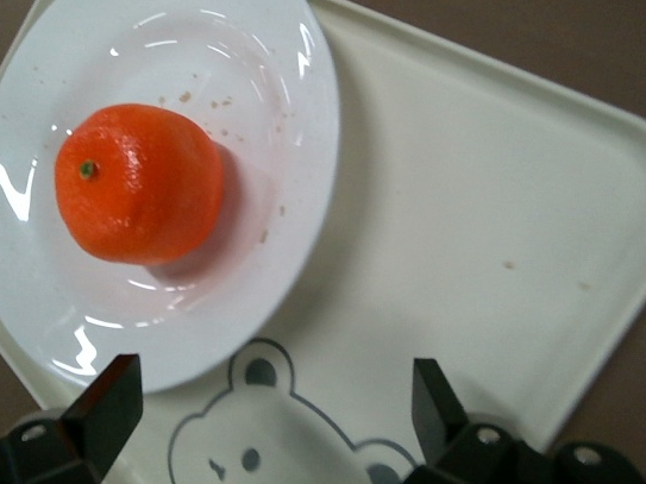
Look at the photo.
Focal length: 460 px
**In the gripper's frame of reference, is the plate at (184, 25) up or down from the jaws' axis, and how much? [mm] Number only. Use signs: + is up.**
143

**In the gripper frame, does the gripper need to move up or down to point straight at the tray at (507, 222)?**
up

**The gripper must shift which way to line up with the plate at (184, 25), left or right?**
left

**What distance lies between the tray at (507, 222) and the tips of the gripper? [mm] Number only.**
104

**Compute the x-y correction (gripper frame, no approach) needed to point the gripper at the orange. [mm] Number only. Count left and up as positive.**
[59, 69]

